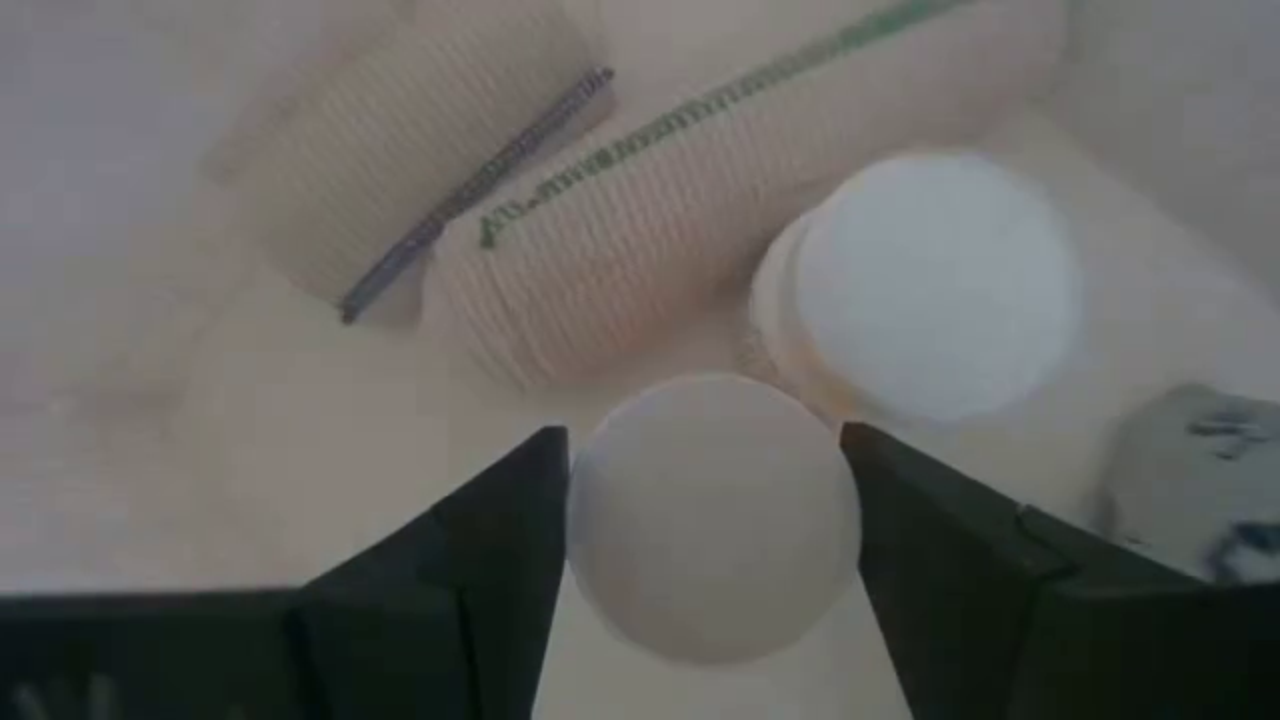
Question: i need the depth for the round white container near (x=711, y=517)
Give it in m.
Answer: around 0.089 m

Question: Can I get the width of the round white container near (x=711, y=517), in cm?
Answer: around 4.1 cm

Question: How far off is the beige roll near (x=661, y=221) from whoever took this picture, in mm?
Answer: around 154 mm

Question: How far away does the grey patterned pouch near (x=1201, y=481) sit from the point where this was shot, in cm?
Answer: around 15.7 cm

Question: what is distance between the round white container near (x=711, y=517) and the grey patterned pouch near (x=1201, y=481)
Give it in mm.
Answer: around 145 mm

